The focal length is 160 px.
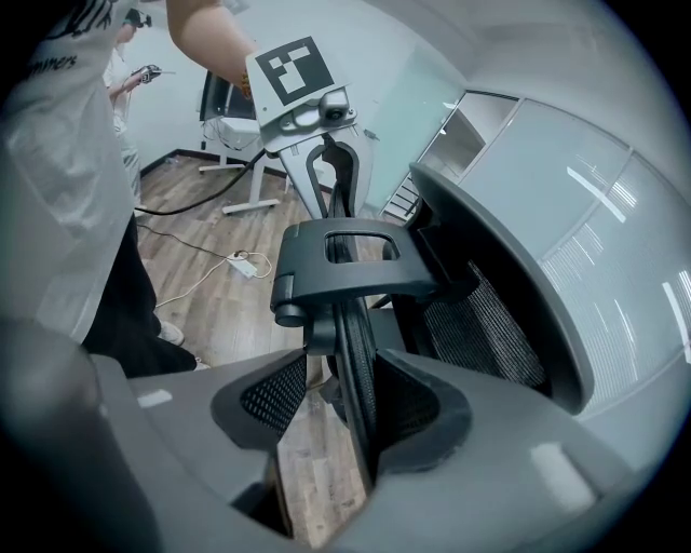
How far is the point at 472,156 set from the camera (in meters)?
2.074

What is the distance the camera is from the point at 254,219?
1.542 metres

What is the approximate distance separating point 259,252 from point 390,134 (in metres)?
2.363

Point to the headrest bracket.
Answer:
(351, 259)

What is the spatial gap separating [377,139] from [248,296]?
2.556m

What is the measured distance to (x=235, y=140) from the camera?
5.242 feet

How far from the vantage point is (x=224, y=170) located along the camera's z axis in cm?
182.4

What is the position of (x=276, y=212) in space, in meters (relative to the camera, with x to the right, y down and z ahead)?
(-0.806, -0.730, 1.769)

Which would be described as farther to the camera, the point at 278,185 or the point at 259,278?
the point at 278,185

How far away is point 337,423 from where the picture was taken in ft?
2.646

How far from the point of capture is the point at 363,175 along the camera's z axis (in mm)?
172

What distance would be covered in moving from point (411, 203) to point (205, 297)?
393.1 cm

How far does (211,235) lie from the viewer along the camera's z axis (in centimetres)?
119.7

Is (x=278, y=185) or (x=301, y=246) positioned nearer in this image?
(x=301, y=246)

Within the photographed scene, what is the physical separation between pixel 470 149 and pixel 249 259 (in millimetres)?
3707

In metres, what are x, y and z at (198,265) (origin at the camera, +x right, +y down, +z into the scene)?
(-1.136, -0.071, 1.006)

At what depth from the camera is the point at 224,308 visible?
950mm
